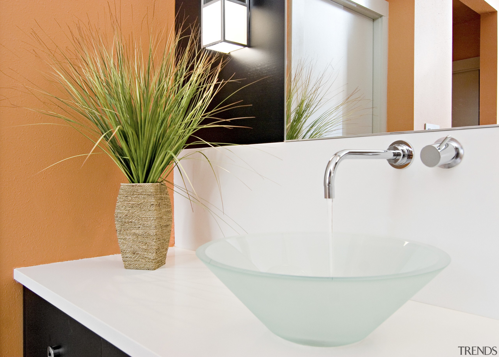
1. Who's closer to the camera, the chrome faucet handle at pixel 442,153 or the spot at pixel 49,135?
The chrome faucet handle at pixel 442,153.
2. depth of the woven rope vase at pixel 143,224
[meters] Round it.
Approximately 1.3 m.
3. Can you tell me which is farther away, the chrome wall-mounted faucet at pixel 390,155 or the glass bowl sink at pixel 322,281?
The chrome wall-mounted faucet.
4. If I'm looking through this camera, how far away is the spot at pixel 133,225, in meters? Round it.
Approximately 1.3 m.
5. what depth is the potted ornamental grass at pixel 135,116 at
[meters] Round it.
Approximately 1.3 m.
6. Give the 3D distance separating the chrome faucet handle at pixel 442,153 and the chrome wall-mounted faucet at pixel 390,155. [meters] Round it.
Approximately 0.1 m.
